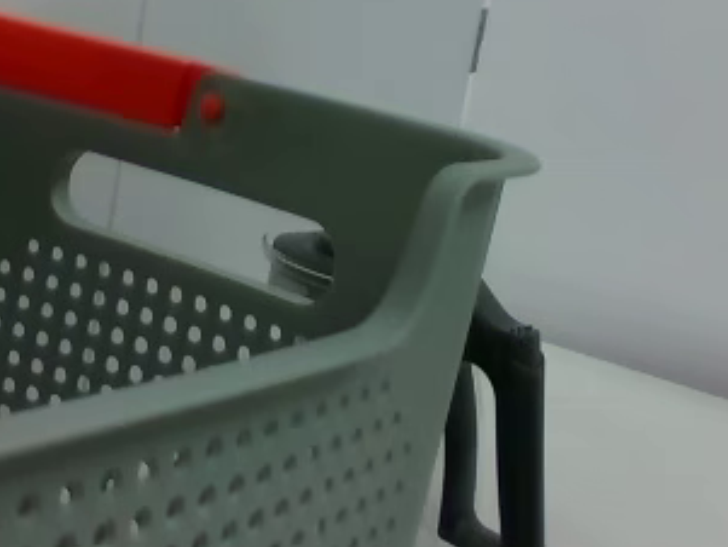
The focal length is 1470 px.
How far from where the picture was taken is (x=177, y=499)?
28.1 cm

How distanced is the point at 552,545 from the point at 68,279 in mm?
270

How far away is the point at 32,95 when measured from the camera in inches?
19.19

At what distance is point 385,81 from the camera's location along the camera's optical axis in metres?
0.874

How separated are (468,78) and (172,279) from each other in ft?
1.781

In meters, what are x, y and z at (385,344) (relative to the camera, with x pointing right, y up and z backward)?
(0.005, -0.015, -0.321)

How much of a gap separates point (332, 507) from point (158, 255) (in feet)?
0.516

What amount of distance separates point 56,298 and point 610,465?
37.5cm

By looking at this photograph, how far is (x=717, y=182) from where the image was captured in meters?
0.935

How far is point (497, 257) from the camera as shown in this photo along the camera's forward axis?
3.294 feet

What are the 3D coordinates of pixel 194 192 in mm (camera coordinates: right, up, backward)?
(-84, 40, -726)

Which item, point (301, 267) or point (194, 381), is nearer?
point (194, 381)

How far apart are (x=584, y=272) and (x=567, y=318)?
3.3 centimetres

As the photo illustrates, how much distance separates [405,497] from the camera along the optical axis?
38.3cm

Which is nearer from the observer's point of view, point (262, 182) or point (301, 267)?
point (262, 182)

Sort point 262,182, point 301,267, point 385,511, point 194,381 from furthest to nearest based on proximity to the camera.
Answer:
point 301,267 > point 262,182 > point 385,511 > point 194,381

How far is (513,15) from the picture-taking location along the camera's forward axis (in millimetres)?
972

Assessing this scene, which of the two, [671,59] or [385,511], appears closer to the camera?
[385,511]

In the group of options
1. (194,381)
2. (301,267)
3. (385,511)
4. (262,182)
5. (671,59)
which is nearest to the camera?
(194,381)

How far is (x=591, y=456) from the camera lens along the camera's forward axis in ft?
2.573

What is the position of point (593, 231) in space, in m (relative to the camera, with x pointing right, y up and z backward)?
(0.148, 0.028, -0.972)

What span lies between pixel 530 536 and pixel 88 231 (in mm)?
204

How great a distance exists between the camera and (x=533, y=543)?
56.4 cm
